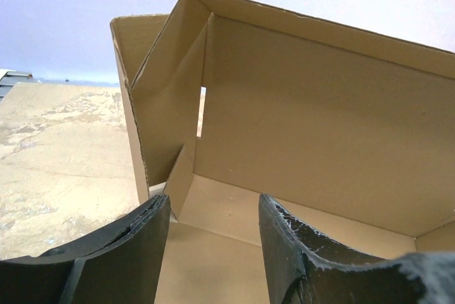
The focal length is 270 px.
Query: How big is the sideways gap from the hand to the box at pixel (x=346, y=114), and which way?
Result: Right by 10.3 cm
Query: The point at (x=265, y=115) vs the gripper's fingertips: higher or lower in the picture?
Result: Higher
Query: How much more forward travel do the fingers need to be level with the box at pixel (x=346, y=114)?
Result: 8.7 cm
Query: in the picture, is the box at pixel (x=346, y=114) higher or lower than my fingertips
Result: Higher
